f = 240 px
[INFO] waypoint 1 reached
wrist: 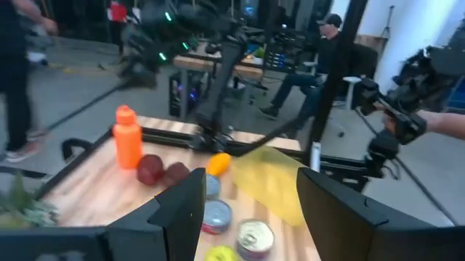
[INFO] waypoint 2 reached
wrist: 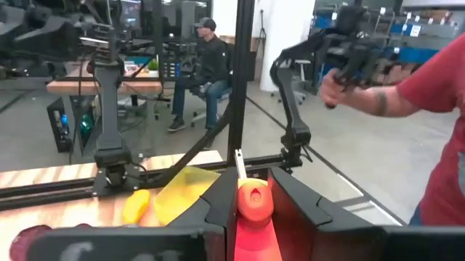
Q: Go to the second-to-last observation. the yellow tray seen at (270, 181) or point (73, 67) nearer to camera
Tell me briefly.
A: Looks like the yellow tray seen at (270, 181).
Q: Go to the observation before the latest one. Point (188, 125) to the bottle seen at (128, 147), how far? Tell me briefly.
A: Somewhere around 36.4 cm.
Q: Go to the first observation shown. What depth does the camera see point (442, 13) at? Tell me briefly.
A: Roughly 312.4 cm from the viewpoint.
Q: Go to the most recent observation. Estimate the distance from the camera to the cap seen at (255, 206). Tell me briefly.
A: Depth: 10.0 cm.
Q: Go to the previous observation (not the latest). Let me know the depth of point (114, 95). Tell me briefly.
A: The depth is 328.0 cm.
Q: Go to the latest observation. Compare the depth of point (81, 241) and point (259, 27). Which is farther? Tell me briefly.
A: That would be point (259, 27).
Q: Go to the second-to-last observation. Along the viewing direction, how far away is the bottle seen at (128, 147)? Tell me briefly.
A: Its depth is about 70.0 cm.
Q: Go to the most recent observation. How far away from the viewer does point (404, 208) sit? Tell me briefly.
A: Roughly 193.4 cm from the viewpoint.
